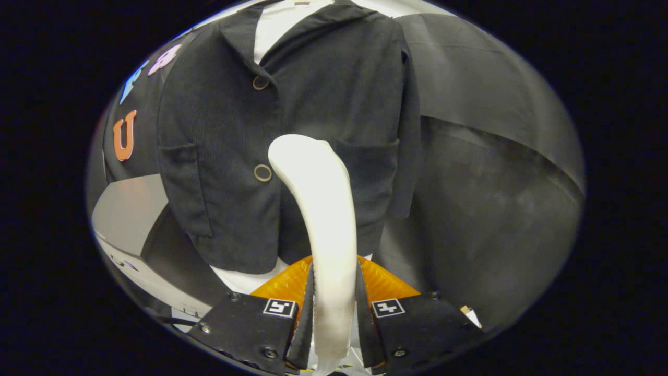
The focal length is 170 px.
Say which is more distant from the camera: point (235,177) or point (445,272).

point (445,272)

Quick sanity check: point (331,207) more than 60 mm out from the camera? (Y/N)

Y

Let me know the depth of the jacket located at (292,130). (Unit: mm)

158 mm

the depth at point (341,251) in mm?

110 mm

